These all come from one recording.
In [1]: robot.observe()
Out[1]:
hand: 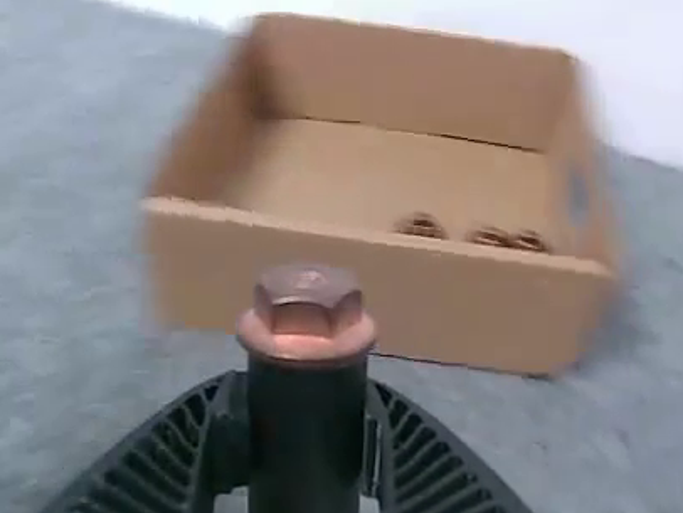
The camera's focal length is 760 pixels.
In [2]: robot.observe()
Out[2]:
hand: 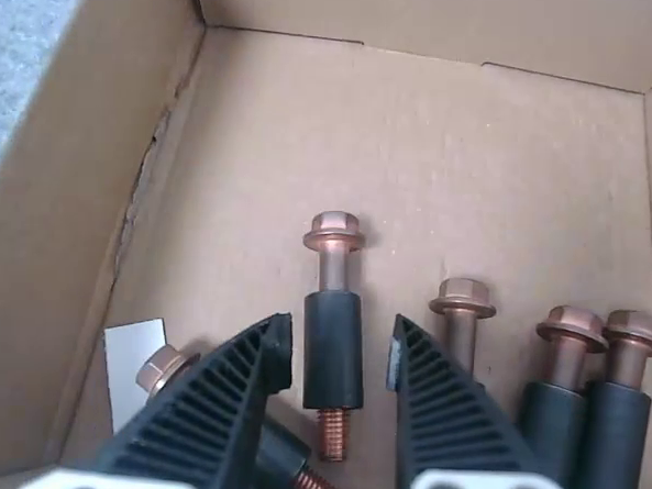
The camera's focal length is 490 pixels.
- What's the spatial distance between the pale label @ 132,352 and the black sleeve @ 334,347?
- 66 mm.
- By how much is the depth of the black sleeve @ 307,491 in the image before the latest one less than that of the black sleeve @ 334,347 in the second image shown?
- 26 mm.
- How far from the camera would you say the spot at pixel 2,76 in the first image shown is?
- 484 mm.
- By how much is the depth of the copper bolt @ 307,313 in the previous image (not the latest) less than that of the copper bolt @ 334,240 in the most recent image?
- 55 mm.
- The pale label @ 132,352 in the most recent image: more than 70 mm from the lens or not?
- Yes.
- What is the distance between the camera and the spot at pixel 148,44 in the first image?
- 531 mm.
